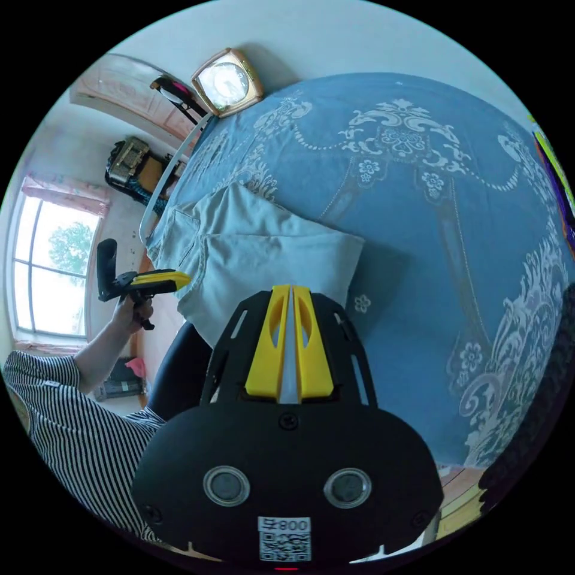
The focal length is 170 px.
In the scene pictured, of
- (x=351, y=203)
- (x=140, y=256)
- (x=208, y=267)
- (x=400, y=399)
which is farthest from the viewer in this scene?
(x=140, y=256)

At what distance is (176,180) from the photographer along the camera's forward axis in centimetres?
211.1

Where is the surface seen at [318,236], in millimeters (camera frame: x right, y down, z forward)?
(55, -108, 314)

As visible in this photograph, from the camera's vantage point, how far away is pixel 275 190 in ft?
1.48

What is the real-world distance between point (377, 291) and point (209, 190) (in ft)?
2.65

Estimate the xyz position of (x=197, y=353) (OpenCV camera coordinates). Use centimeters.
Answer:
(-32.2, 21.0, 51.2)

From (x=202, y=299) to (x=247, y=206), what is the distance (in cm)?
31.6

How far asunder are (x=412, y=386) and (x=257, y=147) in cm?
89.8

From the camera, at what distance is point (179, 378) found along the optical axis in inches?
19.10

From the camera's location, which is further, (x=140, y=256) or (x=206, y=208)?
(x=140, y=256)

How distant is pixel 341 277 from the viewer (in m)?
0.28

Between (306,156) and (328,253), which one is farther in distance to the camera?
(306,156)

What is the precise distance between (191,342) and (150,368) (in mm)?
3571

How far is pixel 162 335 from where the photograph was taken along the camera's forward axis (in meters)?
2.33

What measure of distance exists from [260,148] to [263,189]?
25.6 cm

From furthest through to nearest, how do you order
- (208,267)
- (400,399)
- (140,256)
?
(140,256)
(208,267)
(400,399)

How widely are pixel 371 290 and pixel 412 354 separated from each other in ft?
0.47

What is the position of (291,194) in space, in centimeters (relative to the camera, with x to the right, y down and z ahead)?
(0.3, -26.6, 42.0)

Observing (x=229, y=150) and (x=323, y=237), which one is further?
(x=229, y=150)

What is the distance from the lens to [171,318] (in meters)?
2.20

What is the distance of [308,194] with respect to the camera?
393 mm

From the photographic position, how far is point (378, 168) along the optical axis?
307mm

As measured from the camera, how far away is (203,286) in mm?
500
